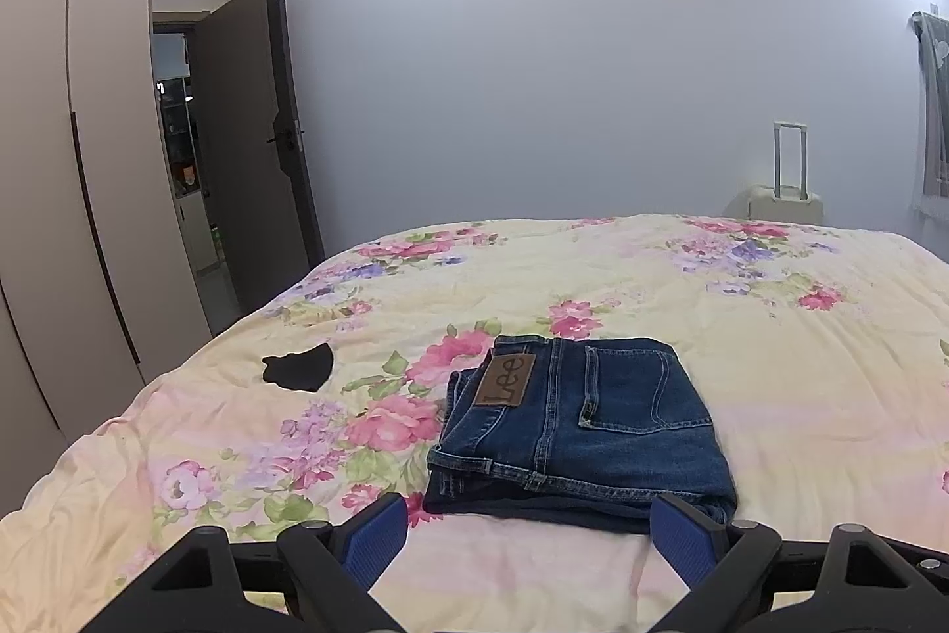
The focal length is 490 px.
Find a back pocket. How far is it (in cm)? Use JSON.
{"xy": [637, 391], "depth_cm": 49.2}
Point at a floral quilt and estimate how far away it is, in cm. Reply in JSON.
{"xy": [863, 382], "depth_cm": 50.2}
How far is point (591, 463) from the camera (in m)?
0.399
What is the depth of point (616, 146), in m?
2.068
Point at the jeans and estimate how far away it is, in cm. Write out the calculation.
Location: (611, 426)
Endpoints: (446, 418), (717, 442)
Apparent span = sqrt((717 - 446)^2 + (442 - 418)^2) = 272 px
Actual span ≈ 26.1 cm
Depth = focal length * actual span / apparent span = 490 * 26.1 / 272 = 47.0 cm
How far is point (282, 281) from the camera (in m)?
2.524
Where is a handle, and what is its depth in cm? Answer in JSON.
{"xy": [779, 127], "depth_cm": 173.8}
